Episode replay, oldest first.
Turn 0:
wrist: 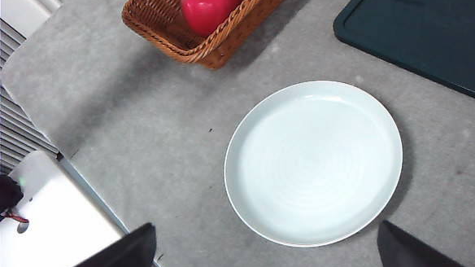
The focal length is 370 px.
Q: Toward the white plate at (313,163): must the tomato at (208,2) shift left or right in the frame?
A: Right.
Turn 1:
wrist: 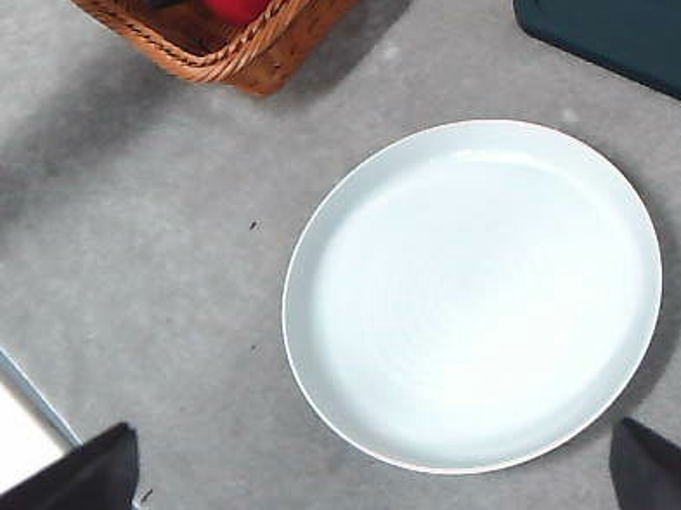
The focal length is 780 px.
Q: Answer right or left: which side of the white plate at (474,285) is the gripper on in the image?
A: Left.
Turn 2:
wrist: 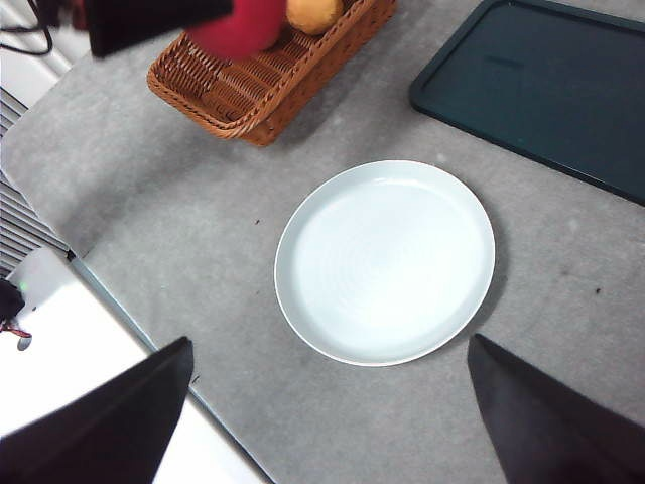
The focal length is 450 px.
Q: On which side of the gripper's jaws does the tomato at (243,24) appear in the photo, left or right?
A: Left.
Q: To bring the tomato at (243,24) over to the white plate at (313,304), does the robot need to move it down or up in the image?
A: Down.
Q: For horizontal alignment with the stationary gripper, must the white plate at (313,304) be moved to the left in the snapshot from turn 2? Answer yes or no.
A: No.
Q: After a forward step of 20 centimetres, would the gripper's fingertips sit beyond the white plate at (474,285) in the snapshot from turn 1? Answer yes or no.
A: No.
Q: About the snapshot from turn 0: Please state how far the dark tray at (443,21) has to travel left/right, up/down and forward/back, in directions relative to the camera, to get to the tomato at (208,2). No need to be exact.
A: Left: 27 centimetres, up: 4 centimetres, forward: 5 centimetres.
